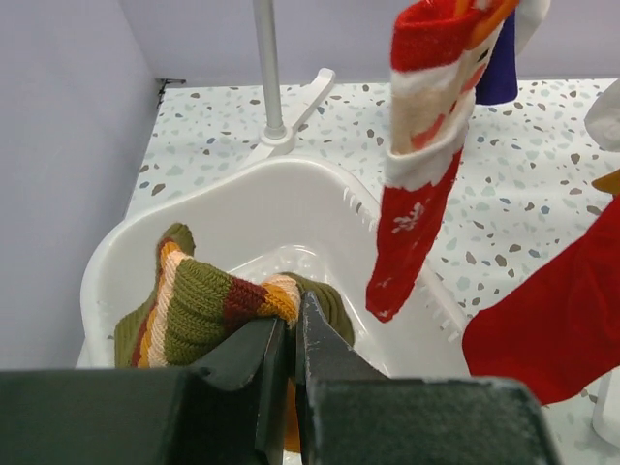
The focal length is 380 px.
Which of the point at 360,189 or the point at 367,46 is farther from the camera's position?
the point at 367,46

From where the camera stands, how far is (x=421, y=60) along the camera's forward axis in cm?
13.3

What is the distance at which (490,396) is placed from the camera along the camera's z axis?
0.107ft

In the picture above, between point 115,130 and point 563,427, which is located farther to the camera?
point 115,130

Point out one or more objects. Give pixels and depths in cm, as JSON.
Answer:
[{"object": "white basin", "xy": [126, 254], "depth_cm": 38.2}]

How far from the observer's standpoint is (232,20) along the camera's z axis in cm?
65.1

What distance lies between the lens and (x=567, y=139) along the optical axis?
24.55 inches

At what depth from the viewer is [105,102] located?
579 mm

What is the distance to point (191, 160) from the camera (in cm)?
62.3

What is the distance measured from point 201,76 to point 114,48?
0.555 feet

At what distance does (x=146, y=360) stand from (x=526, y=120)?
0.716 meters

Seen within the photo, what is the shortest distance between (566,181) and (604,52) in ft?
1.048

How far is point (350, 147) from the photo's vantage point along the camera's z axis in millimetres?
626

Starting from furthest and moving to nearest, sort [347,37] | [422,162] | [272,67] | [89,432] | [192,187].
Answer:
[347,37]
[192,187]
[272,67]
[422,162]
[89,432]

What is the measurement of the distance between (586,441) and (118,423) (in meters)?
0.518

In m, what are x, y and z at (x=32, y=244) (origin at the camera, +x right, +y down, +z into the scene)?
(-0.325, 0.010, 0.428)

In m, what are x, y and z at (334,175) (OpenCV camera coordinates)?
(0.020, -0.064, 0.405)

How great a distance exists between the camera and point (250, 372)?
71mm
